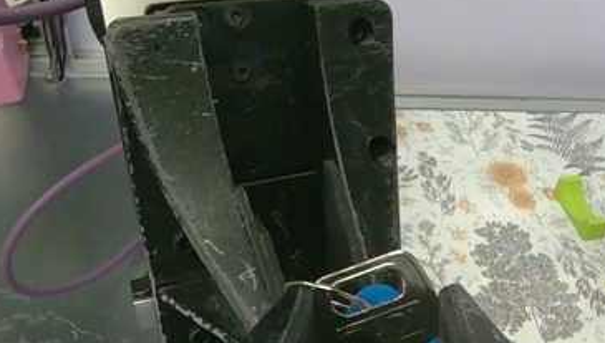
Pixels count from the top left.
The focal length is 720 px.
- Euclidean distance the surface at column 504, row 209 to the surface at column 300, row 125: 59.5 centimetres
- the surface at column 504, row 209 vs the surface at column 300, row 125 farther: the surface at column 504, row 209
- the surface at column 156, row 211 distance to camera: 19.9 centimetres
- d(the surface at column 156, row 211, the surface at column 126, row 70): 4.1 centimetres
- Distance (the surface at column 506, row 304, the surface at column 373, row 270): 56.0 centimetres
- foreground pick, the surface at column 469, row 322 vs the surface at column 373, row 270: the surface at column 469, row 322
- shallower of the surface at column 506, row 304 and the surface at column 126, row 70: the surface at column 126, row 70
